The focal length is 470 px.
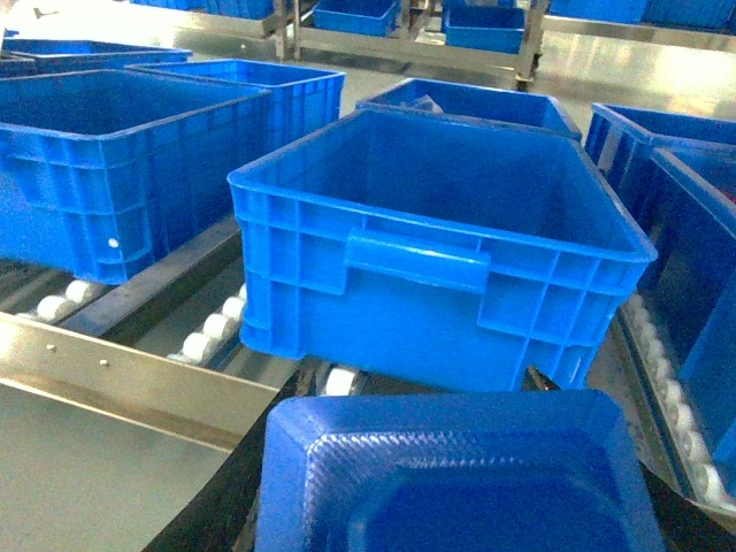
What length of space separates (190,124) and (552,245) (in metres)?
0.46

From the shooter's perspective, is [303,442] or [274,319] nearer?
[303,442]

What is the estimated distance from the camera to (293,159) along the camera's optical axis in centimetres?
46.1

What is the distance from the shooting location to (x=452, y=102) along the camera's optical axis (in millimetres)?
1098

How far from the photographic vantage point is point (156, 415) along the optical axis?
1.450 ft

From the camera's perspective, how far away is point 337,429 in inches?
2.84

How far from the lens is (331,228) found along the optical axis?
35.4 centimetres

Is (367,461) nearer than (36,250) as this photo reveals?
Yes

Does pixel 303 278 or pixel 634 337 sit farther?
pixel 634 337

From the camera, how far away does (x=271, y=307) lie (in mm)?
409

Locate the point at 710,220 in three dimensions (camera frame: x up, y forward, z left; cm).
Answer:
(6.8, 46.5, -33.5)

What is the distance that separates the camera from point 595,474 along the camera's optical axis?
2.54 inches

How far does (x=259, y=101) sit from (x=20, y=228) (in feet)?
1.26

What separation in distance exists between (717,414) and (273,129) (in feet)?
2.51

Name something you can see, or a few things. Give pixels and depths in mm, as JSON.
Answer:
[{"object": "empty blue bin", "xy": [444, 240], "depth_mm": 331}]

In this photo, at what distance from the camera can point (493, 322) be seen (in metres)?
0.36

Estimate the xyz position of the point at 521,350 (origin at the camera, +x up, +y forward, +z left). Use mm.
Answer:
(-50, 367, -113)

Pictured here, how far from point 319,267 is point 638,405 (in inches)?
13.74
